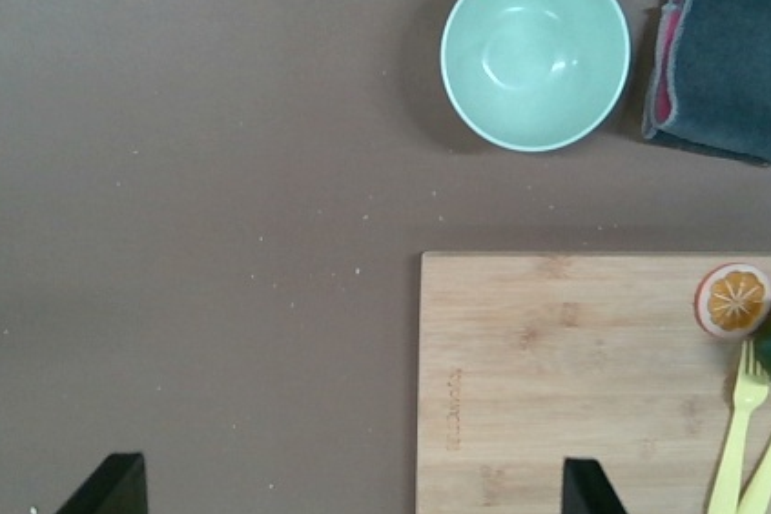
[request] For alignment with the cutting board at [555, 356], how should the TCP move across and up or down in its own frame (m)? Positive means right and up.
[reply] [0.124, -0.085]
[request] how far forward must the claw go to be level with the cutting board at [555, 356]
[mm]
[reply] 355
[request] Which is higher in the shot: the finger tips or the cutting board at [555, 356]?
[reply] the cutting board at [555, 356]
